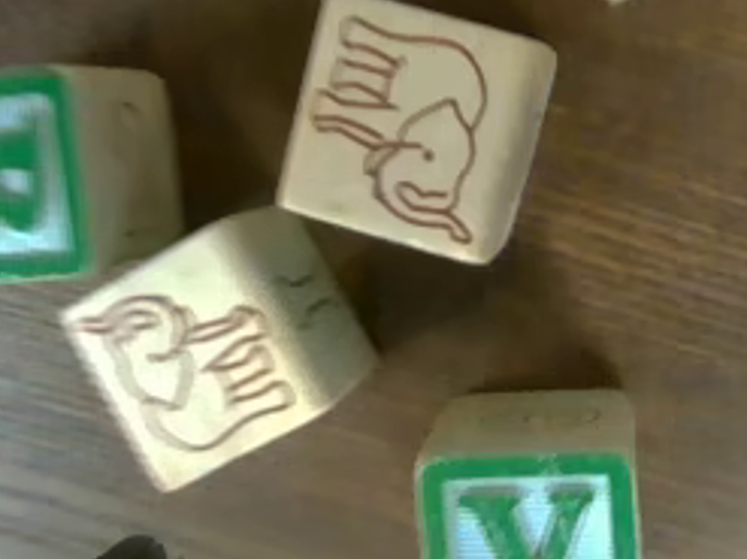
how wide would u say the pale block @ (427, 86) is 3.2 cm.
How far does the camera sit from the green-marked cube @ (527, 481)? 13.3 cm.
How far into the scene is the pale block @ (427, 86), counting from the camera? 12.9 cm.
